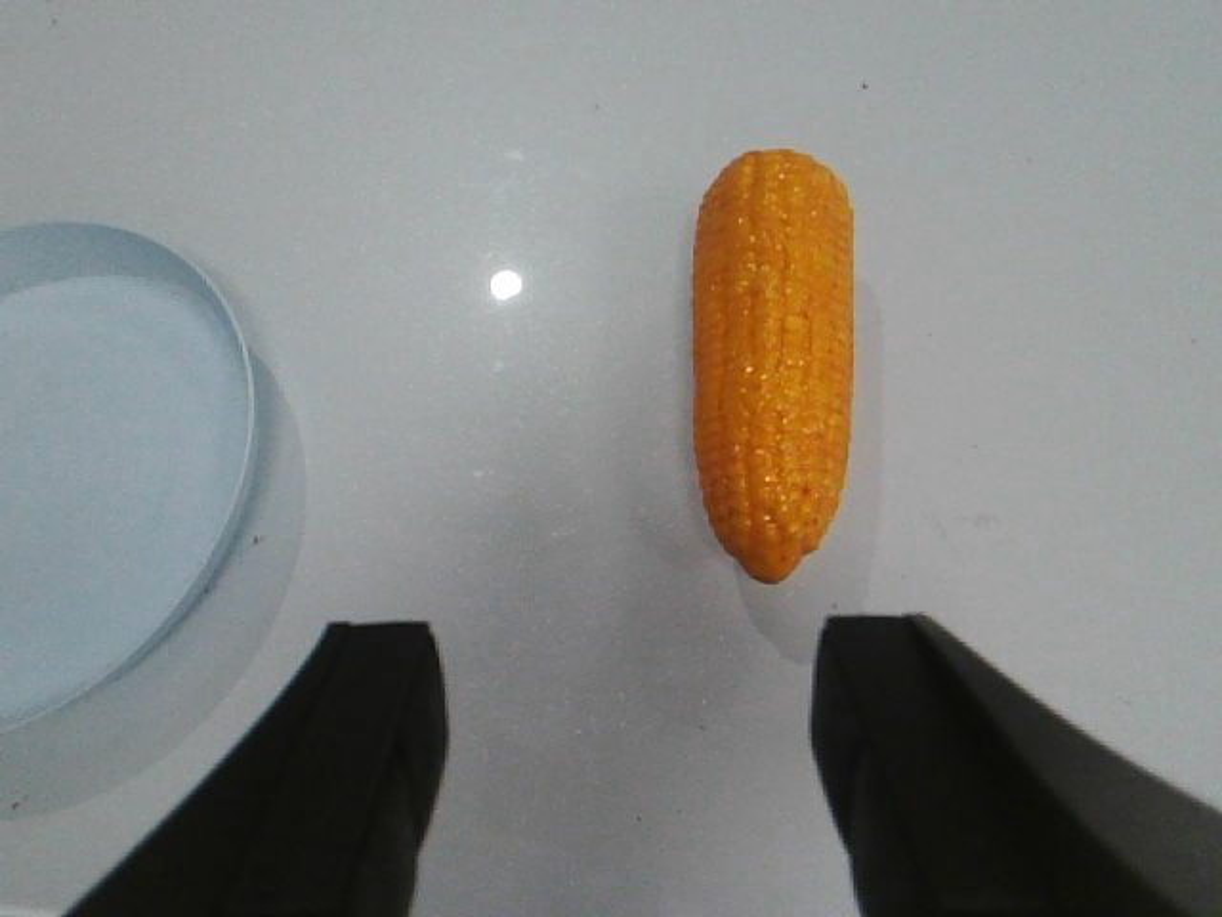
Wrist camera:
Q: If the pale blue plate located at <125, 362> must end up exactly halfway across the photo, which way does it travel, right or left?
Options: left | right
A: right
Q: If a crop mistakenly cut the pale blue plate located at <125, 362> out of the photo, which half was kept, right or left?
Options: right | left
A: right
